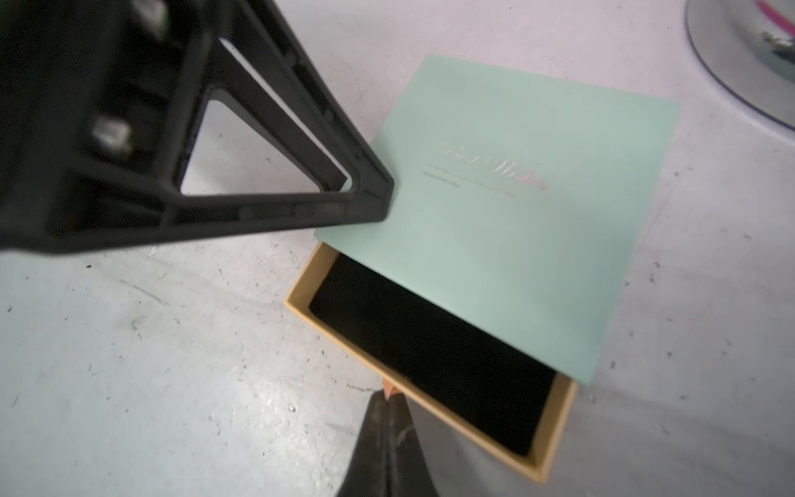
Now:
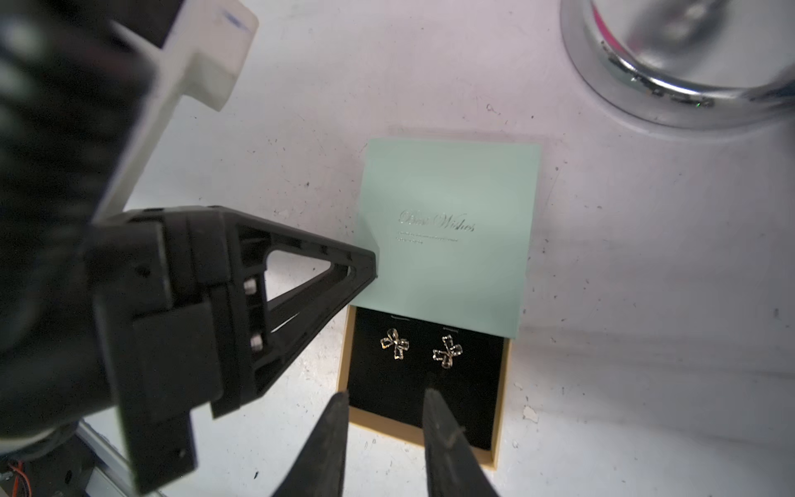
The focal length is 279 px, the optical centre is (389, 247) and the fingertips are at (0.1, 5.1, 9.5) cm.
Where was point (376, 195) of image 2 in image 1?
[410, 114]
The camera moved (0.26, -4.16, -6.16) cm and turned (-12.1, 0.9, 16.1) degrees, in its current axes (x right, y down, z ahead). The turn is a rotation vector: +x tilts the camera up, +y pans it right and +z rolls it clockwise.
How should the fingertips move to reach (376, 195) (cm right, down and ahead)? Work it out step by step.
Match in image 1: (410, 114)
Lens distortion: small
With the camera's turn undone = (410, 114) rotated by (12.1, -0.9, -16.1) degrees = (356, 33)
Shift in y = 33 - 195 = -162 px
Pixels from centre = 33 - 247 = -214 px
Depth = (focal length * move down - pixels from centre * move ahead) / shift = (279 * (-4.16) - (-214) * (-6.16)) / (-162) = (-1160.64 - 1318.24) / (-162) = -2478.88 / (-162) = 15.3 cm
Right of the camera: about -0.7 cm
Down from the camera: about -2.7 cm
Offset = (right, down, depth) - fingertips = (-0.7, -2.7, 15.3) - (0.1, 5.1, 9.5) = (-0.8, -7.8, 5.8) cm
Would the fingertips close on that exact spot? no
